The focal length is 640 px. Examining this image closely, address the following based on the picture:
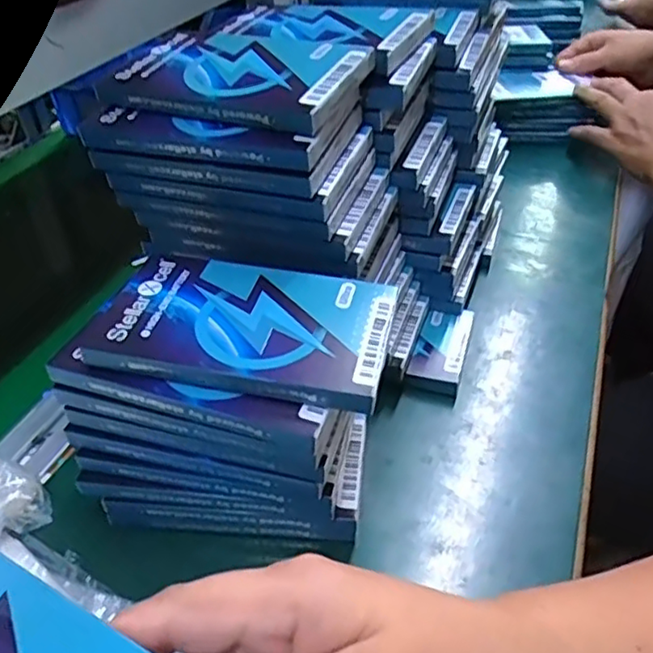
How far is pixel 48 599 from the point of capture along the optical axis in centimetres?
17.6

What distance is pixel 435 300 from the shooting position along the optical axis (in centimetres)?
45.6

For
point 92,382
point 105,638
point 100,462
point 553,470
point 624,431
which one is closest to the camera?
point 105,638

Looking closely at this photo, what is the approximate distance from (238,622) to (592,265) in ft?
1.505

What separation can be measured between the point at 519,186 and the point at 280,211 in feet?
1.292

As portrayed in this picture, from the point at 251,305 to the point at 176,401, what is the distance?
58mm

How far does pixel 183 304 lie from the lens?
12.05 inches

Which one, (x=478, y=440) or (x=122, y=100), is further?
(x=478, y=440)

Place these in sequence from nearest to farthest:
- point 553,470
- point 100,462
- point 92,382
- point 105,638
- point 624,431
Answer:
1. point 105,638
2. point 92,382
3. point 100,462
4. point 553,470
5. point 624,431

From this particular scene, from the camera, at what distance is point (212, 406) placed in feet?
0.926

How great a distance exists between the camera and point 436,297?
0.455 meters

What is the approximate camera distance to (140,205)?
0.371m

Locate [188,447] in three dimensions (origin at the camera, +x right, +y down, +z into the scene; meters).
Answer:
(-0.066, 0.058, 0.303)

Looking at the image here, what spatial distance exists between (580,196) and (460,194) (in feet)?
0.787

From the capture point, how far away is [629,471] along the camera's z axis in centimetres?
66.7

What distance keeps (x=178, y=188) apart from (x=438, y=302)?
0.203 meters

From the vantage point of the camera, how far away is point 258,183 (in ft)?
1.060

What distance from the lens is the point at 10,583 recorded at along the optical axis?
17.4cm

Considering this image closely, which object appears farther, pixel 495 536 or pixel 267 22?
pixel 267 22

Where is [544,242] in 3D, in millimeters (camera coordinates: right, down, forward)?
(191, -74, 559)

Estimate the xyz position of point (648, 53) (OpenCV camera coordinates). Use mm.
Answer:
(360, -305, 712)

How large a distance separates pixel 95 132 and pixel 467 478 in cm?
28.4

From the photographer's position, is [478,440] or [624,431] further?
[624,431]
